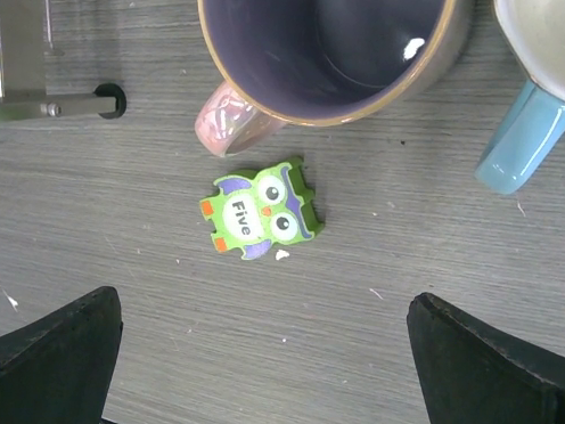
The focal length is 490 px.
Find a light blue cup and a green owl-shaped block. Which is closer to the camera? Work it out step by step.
Light blue cup: at (535, 123), depth ≈ 15.5 cm
Green owl-shaped block: at (260, 212), depth ≈ 29.9 cm
Depths: 15.5 < 29.9
Closer: light blue cup
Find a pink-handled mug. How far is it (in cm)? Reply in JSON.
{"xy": [334, 34], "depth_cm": 26.0}
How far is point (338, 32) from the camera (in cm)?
25.9
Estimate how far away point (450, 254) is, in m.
0.280
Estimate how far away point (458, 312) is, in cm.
12.2
